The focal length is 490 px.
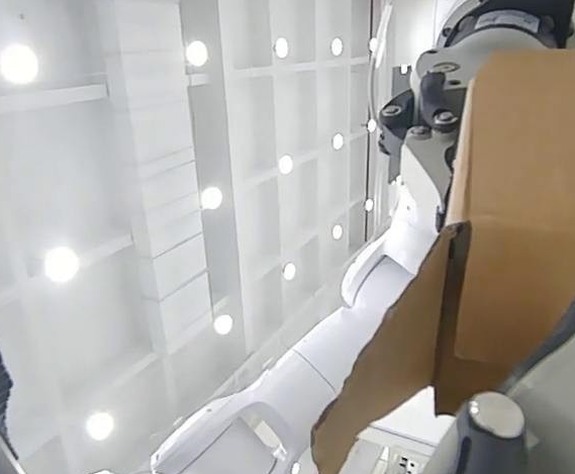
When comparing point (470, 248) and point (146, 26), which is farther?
point (146, 26)

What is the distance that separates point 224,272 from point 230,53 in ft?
7.99

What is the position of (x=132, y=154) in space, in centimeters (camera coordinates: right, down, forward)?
(-151.6, -77.8, 451.3)

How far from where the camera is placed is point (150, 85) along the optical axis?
4559mm

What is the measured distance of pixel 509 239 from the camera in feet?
0.40

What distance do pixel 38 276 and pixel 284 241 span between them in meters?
3.13

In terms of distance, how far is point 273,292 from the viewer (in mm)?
6359

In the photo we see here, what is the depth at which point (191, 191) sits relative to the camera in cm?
501.8

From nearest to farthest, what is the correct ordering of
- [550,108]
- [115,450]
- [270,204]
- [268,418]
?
[550,108] < [268,418] < [115,450] < [270,204]

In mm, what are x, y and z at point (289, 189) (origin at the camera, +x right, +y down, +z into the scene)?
(-60, -602, 6399)

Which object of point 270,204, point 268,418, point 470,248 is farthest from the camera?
point 270,204

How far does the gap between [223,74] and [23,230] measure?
259.1cm

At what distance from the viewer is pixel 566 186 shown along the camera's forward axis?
0.416 ft

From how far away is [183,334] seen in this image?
512.1cm

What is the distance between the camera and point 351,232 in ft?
24.64

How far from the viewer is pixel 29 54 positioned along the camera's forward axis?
406.8 cm

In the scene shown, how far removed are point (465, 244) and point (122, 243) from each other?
4.92 meters

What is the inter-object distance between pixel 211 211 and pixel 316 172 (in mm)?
1870

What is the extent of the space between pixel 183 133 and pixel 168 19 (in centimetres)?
107.4

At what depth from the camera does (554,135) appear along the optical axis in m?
0.14

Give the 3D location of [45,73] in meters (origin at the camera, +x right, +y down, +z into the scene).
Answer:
(-2.194, -1.465, 4.186)

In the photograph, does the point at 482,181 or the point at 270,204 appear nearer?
the point at 482,181

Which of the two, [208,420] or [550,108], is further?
[208,420]
